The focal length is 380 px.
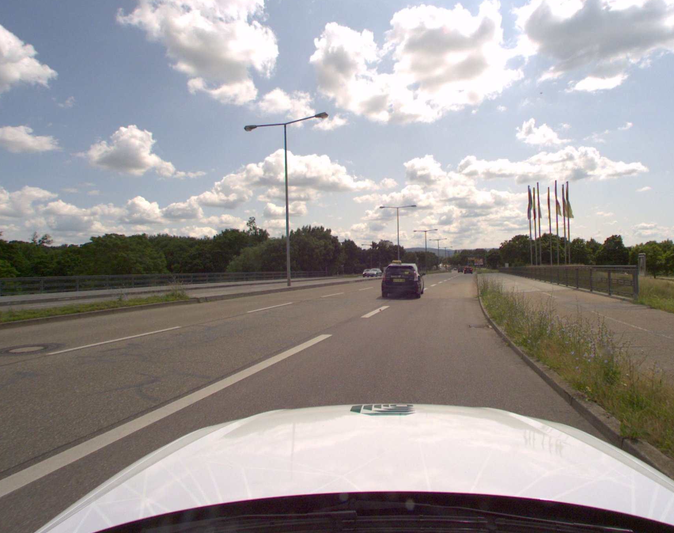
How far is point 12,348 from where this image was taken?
303 inches

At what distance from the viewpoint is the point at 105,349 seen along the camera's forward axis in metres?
7.36

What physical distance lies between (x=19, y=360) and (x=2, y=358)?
0.34 meters

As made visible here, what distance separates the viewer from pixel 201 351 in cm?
703

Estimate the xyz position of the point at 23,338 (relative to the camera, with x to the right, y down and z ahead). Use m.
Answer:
(-6.33, 1.44, 8.59)

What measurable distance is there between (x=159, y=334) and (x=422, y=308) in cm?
794

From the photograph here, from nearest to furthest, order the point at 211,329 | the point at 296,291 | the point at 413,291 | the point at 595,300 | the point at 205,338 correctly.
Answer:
1. the point at 205,338
2. the point at 211,329
3. the point at 595,300
4. the point at 413,291
5. the point at 296,291

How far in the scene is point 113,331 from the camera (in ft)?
30.6

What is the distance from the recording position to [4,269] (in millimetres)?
80585

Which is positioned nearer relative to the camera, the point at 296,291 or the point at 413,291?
the point at 413,291

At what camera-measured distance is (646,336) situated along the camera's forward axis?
6.35 m

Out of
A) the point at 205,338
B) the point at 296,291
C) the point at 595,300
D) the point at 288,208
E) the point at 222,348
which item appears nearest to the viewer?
the point at 222,348

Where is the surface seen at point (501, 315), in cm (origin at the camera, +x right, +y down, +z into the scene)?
(389, 112, 867)

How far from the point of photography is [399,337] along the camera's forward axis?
26.1 ft

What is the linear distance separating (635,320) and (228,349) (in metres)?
8.53

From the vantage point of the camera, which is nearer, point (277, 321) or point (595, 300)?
point (277, 321)

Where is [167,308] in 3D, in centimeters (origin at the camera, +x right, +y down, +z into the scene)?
(-560, 139, 1361)

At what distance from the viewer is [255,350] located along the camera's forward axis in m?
7.08

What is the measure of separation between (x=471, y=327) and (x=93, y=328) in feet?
29.8

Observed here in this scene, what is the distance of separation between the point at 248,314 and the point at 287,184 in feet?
45.6

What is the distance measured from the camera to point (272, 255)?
62.1 metres

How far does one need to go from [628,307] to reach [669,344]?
472 cm

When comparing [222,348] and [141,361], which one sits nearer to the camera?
[141,361]
